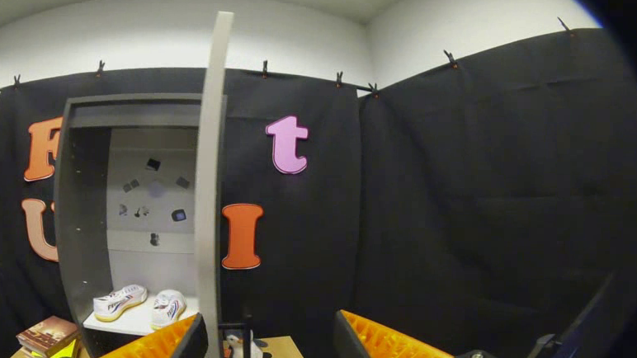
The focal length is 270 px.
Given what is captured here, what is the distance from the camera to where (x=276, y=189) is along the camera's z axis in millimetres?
1057

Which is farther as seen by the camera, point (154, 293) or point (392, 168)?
point (392, 168)

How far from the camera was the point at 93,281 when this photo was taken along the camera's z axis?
0.477 meters

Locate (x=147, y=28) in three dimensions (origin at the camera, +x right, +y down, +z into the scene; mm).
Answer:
(-837, -963, 1003)

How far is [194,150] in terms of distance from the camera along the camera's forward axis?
30.27 inches

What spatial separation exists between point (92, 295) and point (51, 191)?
512 millimetres

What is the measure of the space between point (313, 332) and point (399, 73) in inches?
63.39

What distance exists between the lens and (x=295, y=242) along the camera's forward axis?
105.8 cm

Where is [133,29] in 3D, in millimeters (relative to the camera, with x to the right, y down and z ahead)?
(-909, -965, 966)

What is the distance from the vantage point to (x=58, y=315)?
51.9cm

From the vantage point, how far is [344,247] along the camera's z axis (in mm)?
1140

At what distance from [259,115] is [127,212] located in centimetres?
66.6

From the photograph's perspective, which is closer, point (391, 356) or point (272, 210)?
point (391, 356)

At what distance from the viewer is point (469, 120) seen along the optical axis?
83.8 cm

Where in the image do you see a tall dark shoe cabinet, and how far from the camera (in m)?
(84, 228), 0.473 m

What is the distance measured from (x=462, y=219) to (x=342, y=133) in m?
0.655

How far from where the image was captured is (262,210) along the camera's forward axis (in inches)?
39.90

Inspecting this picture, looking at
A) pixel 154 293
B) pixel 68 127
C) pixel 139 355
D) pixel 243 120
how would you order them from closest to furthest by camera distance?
pixel 139 355
pixel 68 127
pixel 154 293
pixel 243 120
